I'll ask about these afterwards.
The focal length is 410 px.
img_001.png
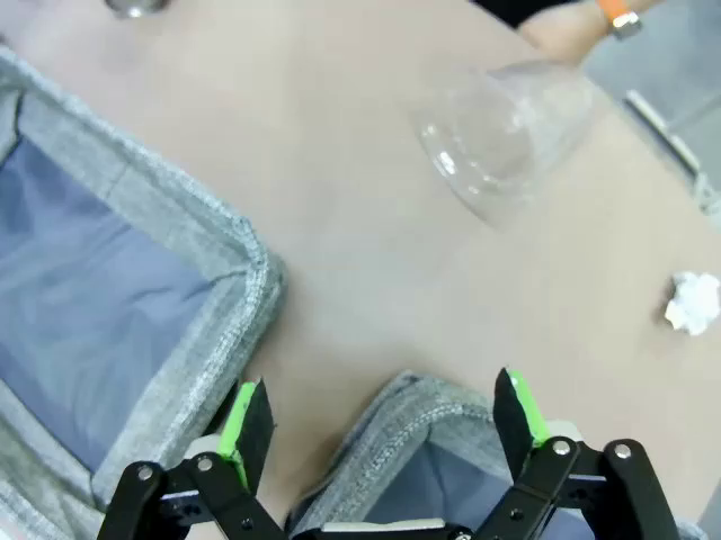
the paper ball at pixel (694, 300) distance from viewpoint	0.25 m
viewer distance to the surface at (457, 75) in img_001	0.28 m
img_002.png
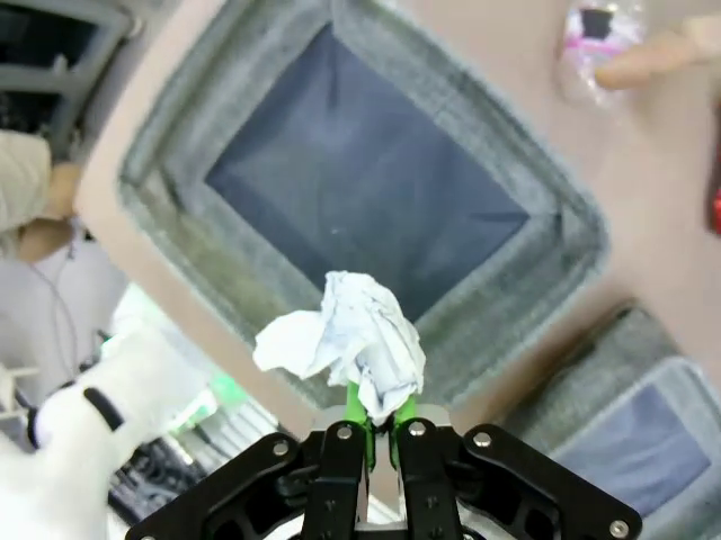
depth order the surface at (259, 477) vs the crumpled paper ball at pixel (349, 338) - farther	the crumpled paper ball at pixel (349, 338)
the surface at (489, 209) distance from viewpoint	0.28 m
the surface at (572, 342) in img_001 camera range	0.26 m
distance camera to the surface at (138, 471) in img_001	0.09 m
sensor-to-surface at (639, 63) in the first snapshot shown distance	1.29 m
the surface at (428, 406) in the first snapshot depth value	0.17 m
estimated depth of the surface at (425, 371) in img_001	0.25 m
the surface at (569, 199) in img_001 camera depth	0.28 m
